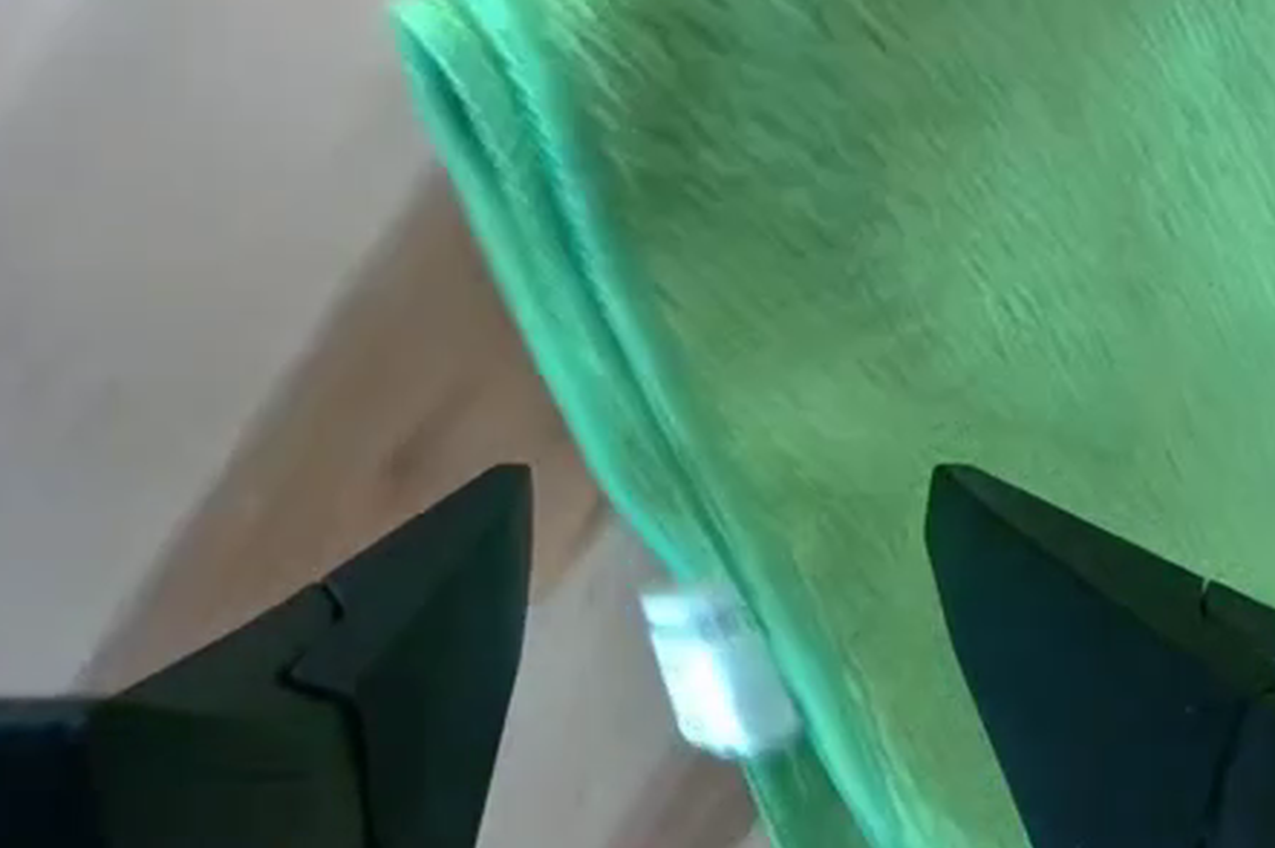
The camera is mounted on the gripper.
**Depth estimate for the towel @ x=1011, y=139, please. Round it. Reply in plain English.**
The camera is separated from the towel @ x=1011, y=139 by 13 centimeters.

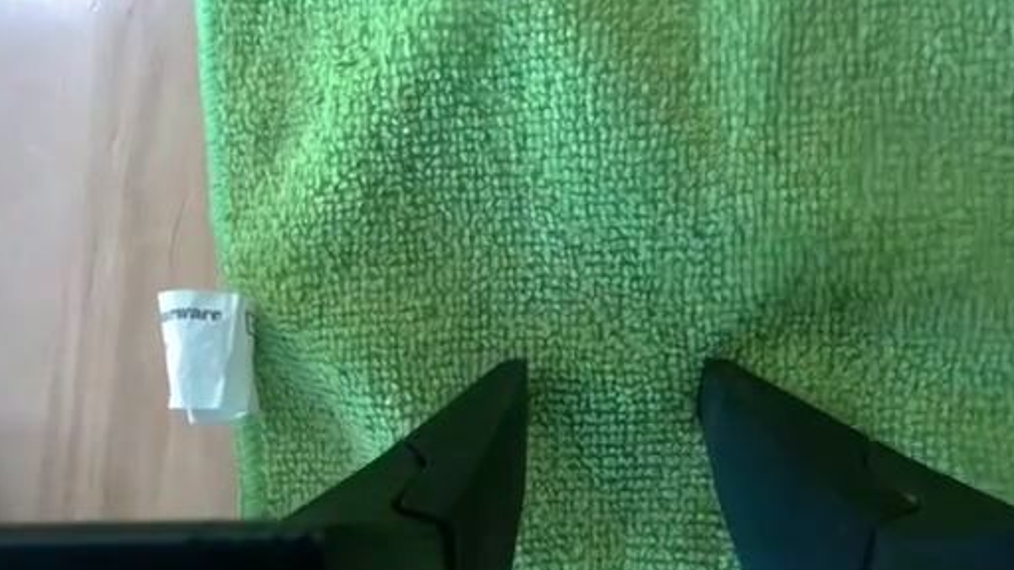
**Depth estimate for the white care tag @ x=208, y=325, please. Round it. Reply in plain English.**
The camera is separated from the white care tag @ x=208, y=325 by 11 centimeters.

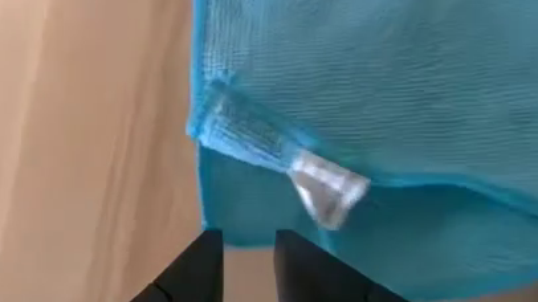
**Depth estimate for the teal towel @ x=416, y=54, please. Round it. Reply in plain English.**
The camera is separated from the teal towel @ x=416, y=54 by 13 centimeters.

